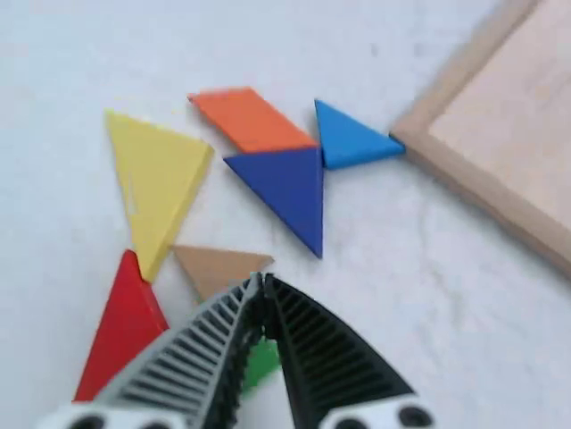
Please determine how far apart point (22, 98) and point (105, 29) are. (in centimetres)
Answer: 6.2 cm
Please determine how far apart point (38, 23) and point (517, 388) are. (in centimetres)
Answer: 30.8 cm
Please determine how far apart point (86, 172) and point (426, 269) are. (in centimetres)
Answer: 16.5 cm
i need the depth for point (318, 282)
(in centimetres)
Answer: 15.7 cm
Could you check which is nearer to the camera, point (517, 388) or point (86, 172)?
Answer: point (517, 388)
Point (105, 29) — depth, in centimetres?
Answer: 22.9 cm
